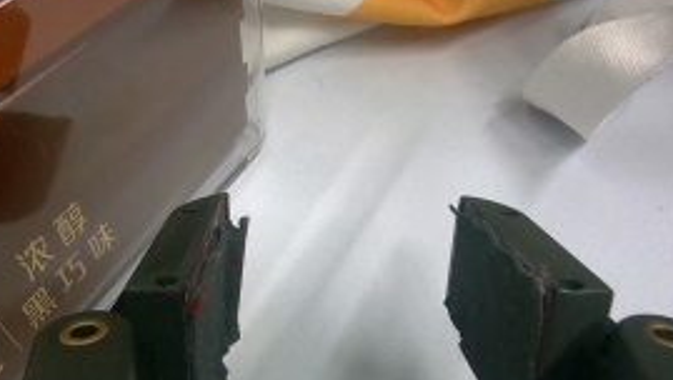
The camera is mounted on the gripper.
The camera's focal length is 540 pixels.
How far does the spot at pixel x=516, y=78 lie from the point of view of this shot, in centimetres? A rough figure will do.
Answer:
19cm
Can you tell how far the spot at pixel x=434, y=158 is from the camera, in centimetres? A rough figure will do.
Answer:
16cm
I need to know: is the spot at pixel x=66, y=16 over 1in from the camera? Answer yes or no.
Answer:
yes
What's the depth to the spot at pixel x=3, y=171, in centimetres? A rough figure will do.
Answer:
8cm
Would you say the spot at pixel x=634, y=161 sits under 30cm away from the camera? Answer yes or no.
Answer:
yes
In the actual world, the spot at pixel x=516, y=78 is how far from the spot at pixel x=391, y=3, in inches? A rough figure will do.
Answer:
2in
